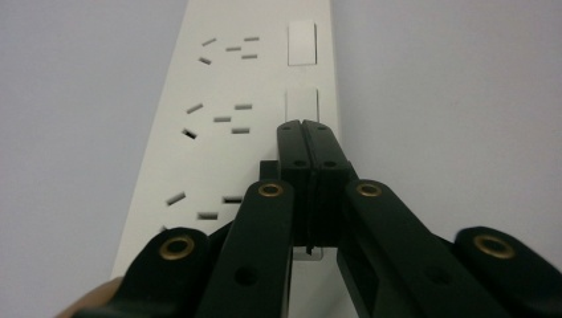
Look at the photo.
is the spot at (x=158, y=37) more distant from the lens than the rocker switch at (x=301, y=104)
yep
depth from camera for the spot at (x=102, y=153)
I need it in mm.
163mm
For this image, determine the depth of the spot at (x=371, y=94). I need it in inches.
6in
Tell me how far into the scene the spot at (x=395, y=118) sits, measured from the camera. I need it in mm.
147mm
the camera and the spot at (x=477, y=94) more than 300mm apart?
nope
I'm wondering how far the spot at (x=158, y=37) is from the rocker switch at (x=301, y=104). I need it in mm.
137mm
